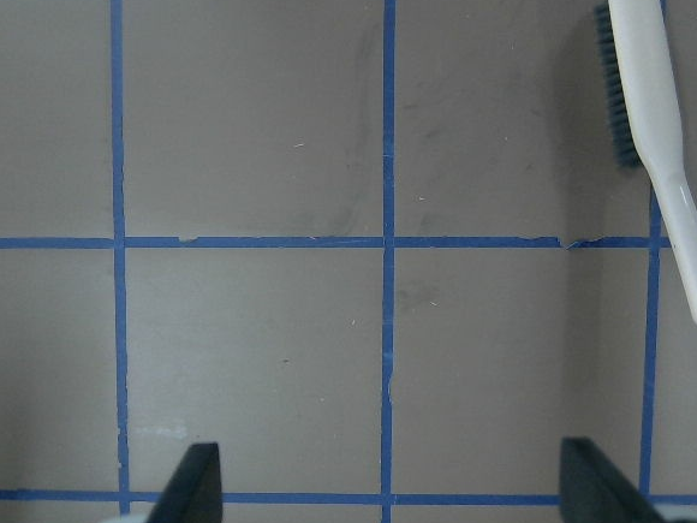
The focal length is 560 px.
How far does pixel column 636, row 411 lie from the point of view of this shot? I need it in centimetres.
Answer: 51.1 cm
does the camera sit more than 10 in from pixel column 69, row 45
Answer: yes
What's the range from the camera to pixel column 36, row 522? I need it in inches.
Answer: 20.7 in
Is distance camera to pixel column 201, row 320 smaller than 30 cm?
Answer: no
